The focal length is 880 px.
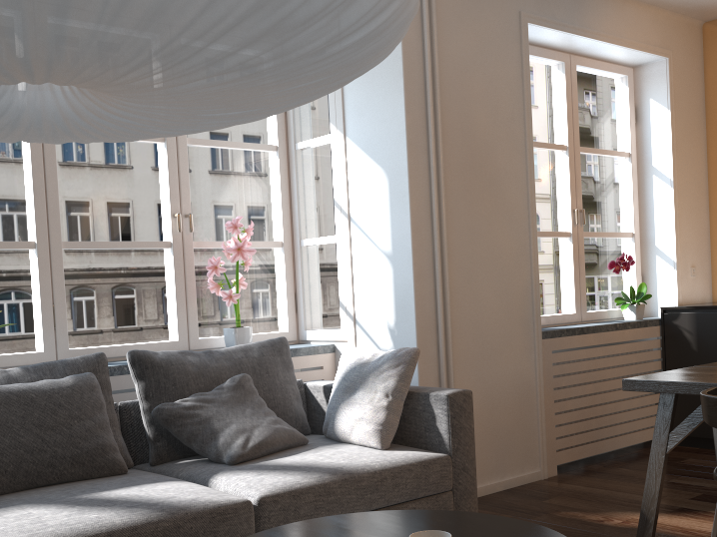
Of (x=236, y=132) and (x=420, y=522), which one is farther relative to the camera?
(x=236, y=132)

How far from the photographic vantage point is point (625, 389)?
11.3 feet

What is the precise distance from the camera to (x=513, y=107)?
479 cm

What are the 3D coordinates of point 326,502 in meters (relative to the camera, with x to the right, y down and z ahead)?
(-0.12, 0.83, 3.09)

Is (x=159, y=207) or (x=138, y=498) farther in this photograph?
(x=159, y=207)

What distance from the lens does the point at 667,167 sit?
19.1 ft

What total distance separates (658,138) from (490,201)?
185 cm

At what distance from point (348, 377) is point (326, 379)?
0.88 metres

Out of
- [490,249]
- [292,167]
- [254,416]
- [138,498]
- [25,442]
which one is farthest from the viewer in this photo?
[292,167]

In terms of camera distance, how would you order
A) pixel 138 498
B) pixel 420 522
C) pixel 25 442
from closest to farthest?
1. pixel 420 522
2. pixel 138 498
3. pixel 25 442

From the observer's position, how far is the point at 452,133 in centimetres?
447

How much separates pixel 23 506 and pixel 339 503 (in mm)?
1064

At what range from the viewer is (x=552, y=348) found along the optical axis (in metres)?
4.90

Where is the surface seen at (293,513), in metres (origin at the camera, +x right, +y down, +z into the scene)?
(-0.23, 0.84, 2.99)

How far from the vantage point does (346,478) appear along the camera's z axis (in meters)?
3.19

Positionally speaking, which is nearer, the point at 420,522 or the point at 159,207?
the point at 420,522

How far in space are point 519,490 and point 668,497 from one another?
0.74m

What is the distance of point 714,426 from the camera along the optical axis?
114 inches

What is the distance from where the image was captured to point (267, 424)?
3.59 meters

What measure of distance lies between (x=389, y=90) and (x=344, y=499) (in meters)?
2.09

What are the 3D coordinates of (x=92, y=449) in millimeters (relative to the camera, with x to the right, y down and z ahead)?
(-978, 666, 3207)

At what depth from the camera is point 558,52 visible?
5458 millimetres

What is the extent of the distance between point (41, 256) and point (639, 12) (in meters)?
3.89
